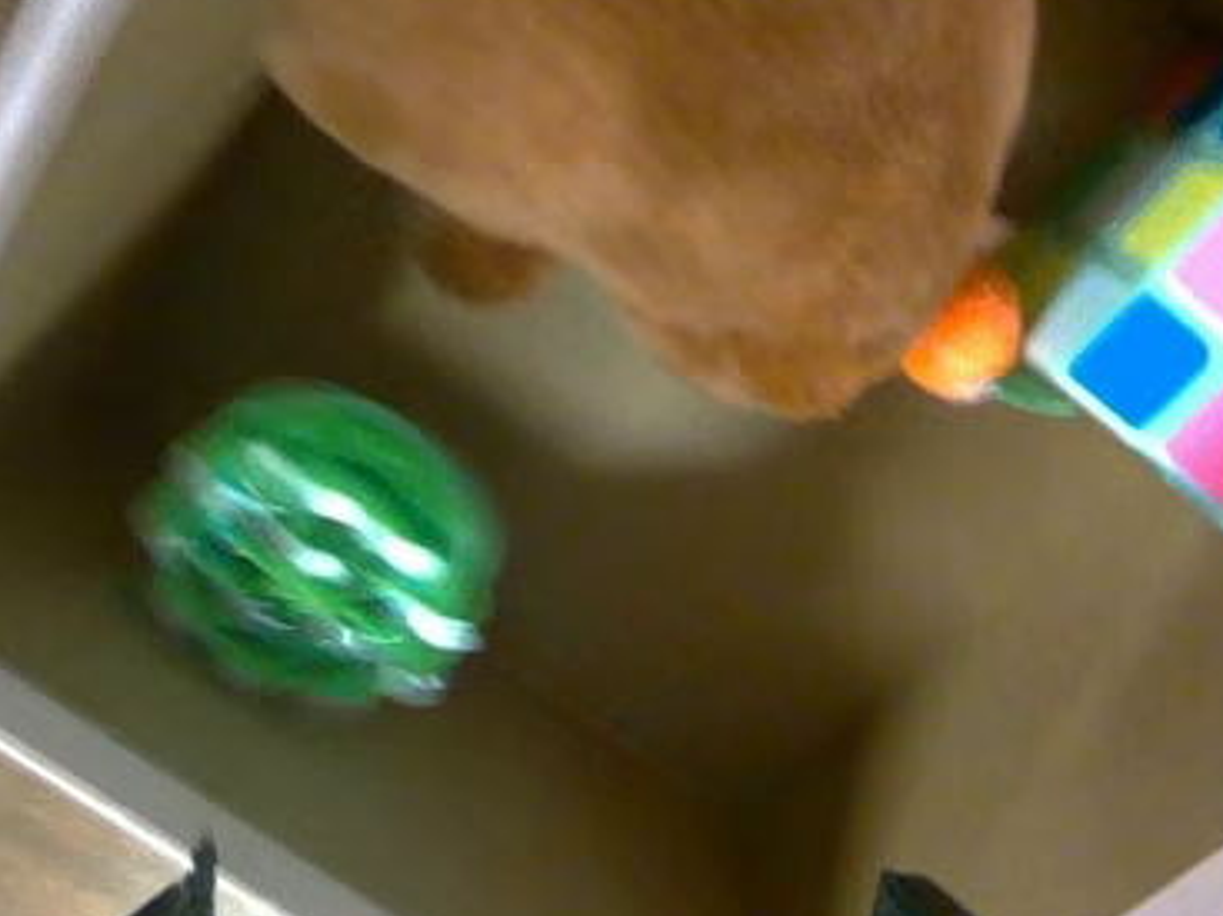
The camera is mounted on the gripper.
Left/right direction to push the brown plush toy at (708, 121) to the green round latticed toy at (321, 537): left.
In this shot, the vertical image direction of the green round latticed toy at (321, 537) with respect to the brown plush toy at (708, 121) is down.
toward the brown plush toy at (708, 121), the camera-relative depth direction for the green round latticed toy at (321, 537): closer
